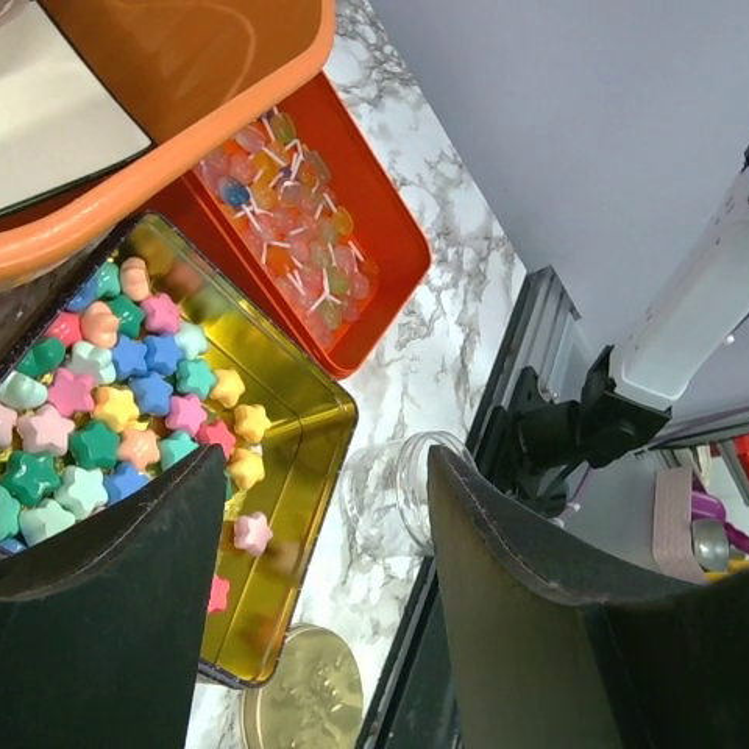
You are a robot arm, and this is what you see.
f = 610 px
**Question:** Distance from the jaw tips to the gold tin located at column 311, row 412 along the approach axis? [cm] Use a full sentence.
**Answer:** Moving straight along its axis, the tool tip reaches the level of the gold tin located at column 311, row 412 after 15.2 cm.

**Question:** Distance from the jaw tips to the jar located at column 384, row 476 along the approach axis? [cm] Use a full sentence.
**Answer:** Moving straight along its axis, the tool tip reaches the level of the jar located at column 384, row 476 after 14.8 cm.

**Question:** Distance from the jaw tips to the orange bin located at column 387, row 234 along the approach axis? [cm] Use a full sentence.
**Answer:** Moving straight along its axis, the tool tip reaches the level of the orange bin located at column 387, row 234 after 33.0 cm.

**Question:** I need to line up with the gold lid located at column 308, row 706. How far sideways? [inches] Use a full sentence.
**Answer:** The horizontal offset in the image from the tool tip to the gold lid located at column 308, row 706 is 0.7 in to the left.

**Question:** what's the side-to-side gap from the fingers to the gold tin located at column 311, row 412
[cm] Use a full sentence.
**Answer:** Measured sideways from the fingers, the position of the gold tin located at column 311, row 412 is 1.9 cm to the left.

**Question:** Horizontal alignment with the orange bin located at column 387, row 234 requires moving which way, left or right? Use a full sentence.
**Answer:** Relative to the end effector, the orange bin located at column 387, row 234 falls on the right.

